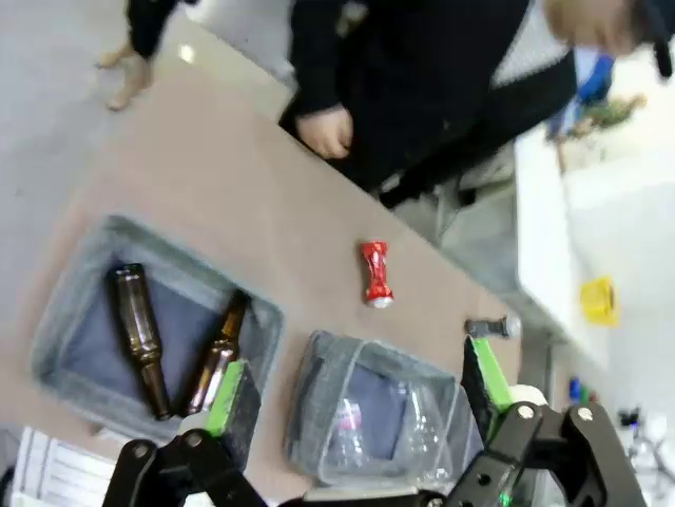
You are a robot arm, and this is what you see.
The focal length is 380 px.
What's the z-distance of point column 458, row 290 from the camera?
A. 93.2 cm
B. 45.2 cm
A.
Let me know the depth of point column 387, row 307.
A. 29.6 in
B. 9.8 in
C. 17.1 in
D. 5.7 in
A.
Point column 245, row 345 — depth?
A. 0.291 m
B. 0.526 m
B.
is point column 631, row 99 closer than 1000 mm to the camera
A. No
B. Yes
A.
